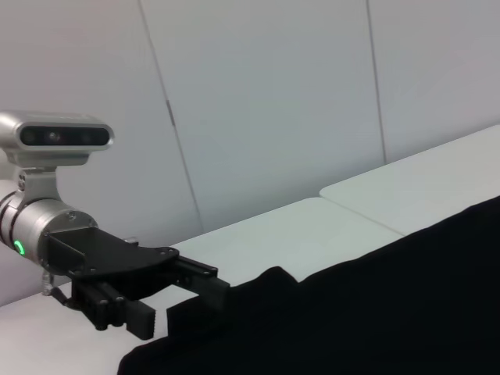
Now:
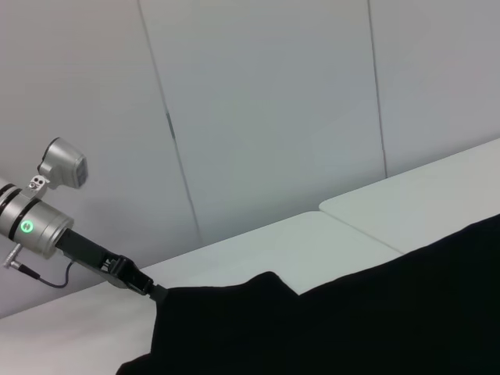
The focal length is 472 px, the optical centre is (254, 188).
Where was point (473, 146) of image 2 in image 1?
[471, 132]
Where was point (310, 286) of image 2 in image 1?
[310, 271]
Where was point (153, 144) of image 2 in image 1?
[154, 131]
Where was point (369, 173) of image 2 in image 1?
[368, 160]
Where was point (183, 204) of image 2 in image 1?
[184, 191]
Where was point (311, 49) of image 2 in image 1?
[310, 35]
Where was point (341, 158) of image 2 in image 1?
[341, 144]
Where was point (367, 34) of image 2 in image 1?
[366, 20]
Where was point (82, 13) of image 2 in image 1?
[82, 0]
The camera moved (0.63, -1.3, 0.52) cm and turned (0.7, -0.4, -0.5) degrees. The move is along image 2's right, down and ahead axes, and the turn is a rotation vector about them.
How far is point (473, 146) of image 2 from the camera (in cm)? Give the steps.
Match in image 1: (471, 132)
Lens distortion: small
With the camera's turn undone = (471, 132) rotated by (-0.7, 0.4, 0.5) degrees = (475, 140)
Disparity in y = 140 - 146 = -6 px, too small to triangulate
Depth ~ 97.9 cm
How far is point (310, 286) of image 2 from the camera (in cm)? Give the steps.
Match in image 1: (310, 271)
Lens distortion: small
With the camera's turn undone = (310, 271) rotated by (-0.7, 0.4, 0.5) degrees = (313, 278)
Disparity in y = 278 - 286 = -8 px, too small to triangulate
Depth ~ 60.3 cm
